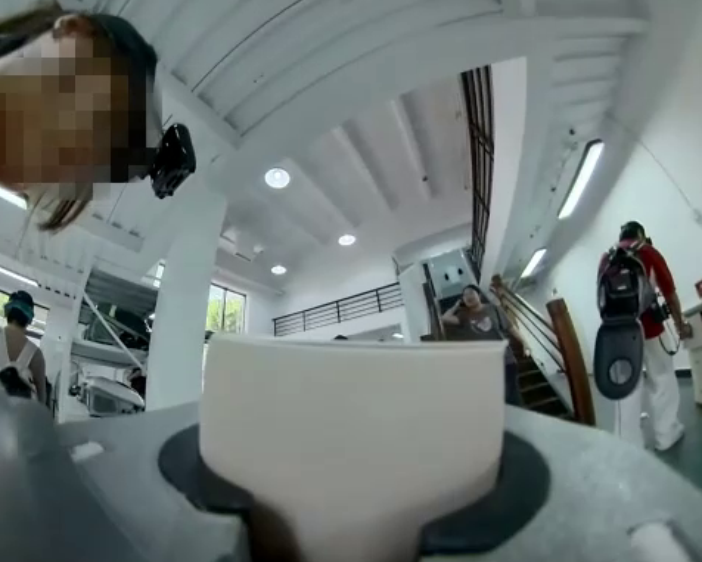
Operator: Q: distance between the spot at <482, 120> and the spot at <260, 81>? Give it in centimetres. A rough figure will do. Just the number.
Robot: 246
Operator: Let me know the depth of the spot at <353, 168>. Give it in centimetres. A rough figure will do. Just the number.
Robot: 613
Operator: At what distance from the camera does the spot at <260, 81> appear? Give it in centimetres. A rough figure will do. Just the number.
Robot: 106
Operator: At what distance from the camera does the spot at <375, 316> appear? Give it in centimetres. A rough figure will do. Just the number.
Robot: 711
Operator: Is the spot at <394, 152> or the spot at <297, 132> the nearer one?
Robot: spot at <297, 132>
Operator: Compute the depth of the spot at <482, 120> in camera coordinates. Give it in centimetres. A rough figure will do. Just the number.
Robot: 207
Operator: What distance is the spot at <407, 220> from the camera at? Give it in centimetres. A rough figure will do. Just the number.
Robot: 772
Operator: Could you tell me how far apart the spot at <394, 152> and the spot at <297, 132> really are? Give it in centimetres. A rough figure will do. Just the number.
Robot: 560
